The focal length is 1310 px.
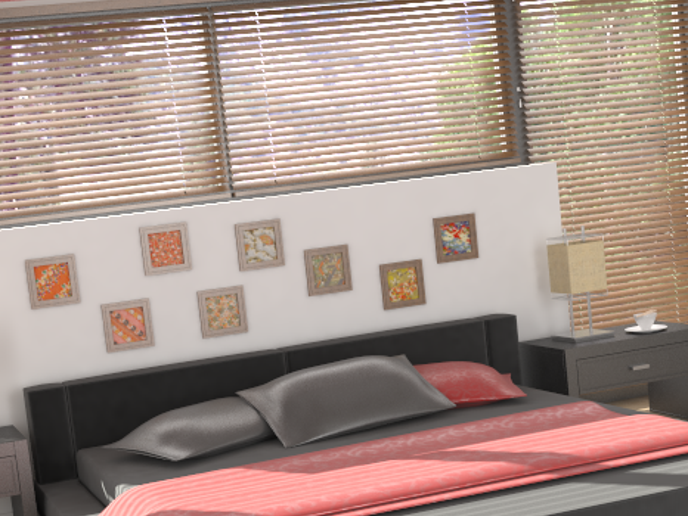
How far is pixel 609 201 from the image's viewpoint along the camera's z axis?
6.50 meters

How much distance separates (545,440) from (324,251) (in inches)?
69.7

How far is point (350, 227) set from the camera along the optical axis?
570 cm

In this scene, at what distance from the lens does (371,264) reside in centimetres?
574

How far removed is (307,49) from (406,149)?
0.65 metres

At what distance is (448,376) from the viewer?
516cm

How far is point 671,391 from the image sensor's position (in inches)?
238

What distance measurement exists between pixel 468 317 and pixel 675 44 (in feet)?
5.92

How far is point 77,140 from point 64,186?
8.2 inches

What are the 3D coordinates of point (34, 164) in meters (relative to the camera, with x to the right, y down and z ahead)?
(-1.31, -0.40, 5.52)

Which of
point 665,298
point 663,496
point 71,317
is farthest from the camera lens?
point 665,298

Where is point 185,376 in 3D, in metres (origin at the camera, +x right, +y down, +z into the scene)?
(-0.64, 0.48, 5.24)

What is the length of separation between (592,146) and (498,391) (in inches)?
71.1

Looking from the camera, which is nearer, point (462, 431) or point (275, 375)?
point (462, 431)

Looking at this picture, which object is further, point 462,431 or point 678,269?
point 678,269

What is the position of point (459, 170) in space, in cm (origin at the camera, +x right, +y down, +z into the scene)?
(53, -40, 623)

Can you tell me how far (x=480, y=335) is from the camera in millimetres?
5730

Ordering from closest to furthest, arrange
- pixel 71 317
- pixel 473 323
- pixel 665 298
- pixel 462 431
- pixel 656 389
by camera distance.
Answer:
pixel 462 431 → pixel 71 317 → pixel 473 323 → pixel 656 389 → pixel 665 298

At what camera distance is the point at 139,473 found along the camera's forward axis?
14.7 ft

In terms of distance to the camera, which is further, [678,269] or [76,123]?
[678,269]

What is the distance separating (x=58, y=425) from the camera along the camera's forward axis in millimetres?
5050

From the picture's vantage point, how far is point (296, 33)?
590 centimetres

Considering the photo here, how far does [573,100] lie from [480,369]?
1.77 metres
